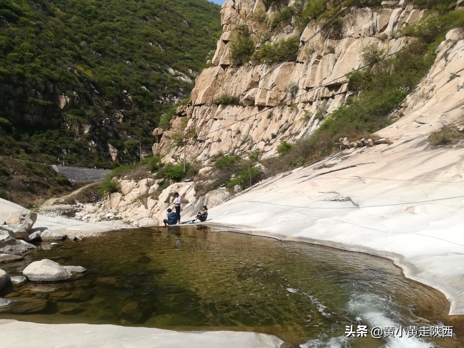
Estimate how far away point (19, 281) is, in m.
6.04
